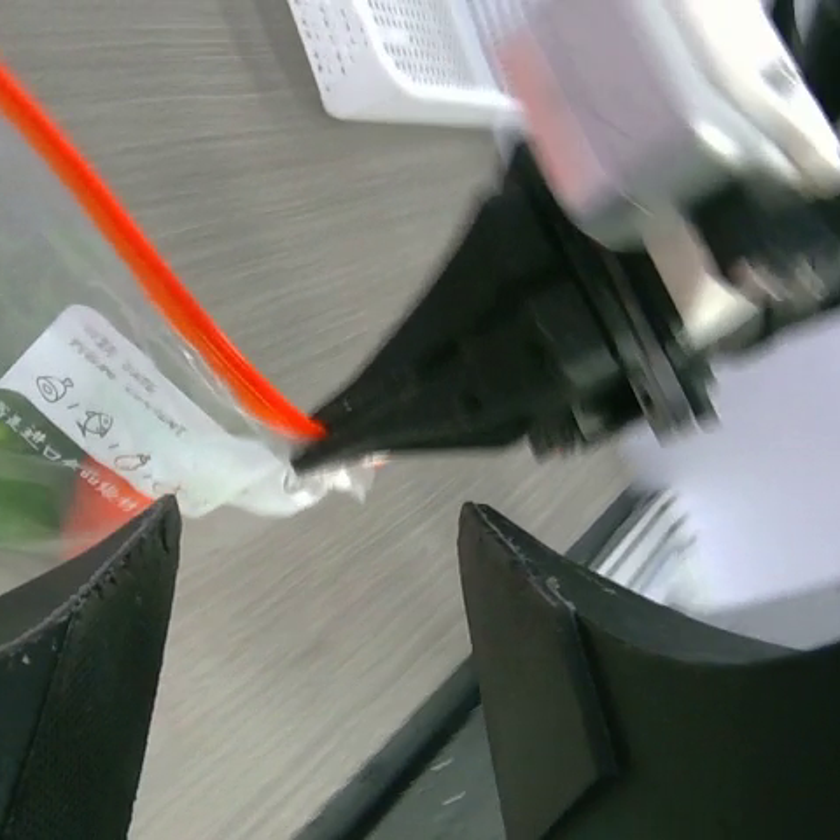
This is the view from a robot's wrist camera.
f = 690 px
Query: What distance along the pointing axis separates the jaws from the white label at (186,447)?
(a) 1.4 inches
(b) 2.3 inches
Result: b
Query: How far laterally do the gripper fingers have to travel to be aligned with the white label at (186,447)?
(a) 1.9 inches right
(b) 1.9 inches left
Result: b
